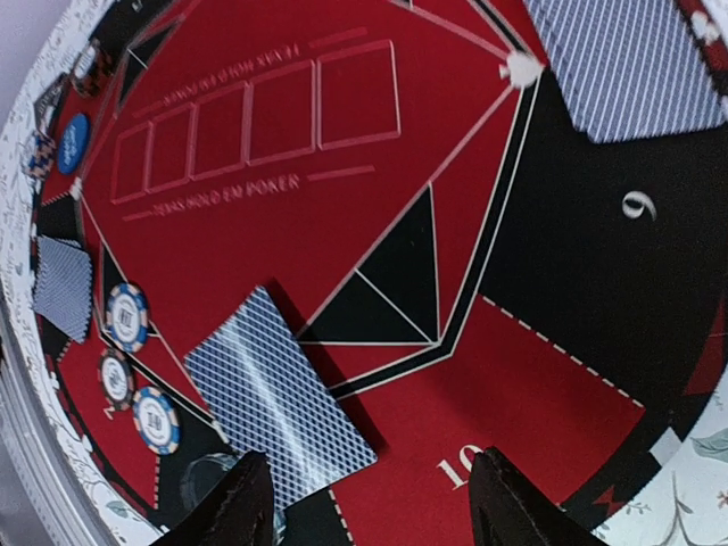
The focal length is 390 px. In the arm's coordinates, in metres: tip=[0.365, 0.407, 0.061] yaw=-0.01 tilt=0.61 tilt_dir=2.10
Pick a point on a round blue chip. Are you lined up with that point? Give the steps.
Round blue chip: pixel (74, 141)
Going straight down, the gripper lands at: (413, 419)
Error right in the picture ≈ -0.249 m
Error up in the picture ≈ 0.165 m
Picture right, in the arm's axes = (cos(yaw), sin(yaw)) = (cos(-0.01), sin(-0.01)) = (1.000, -0.010)
Picture up, in the arm's axes = (-sin(yaw), cos(yaw)) = (0.010, 1.000)
Move = error right × picture right + error up × picture up = -0.249 × (1.000, -0.010) + 0.165 × (0.010, 1.000) = (-0.247, 0.167) m
Goal = tip + move = (0.365, 0.407) + (-0.247, 0.167) = (0.118, 0.574) m
Length of the move = √((-0.247)² + 0.167²) = 0.298 m
Lined up (within 0.02 m)? 0.298 ≥ 0.02, so no
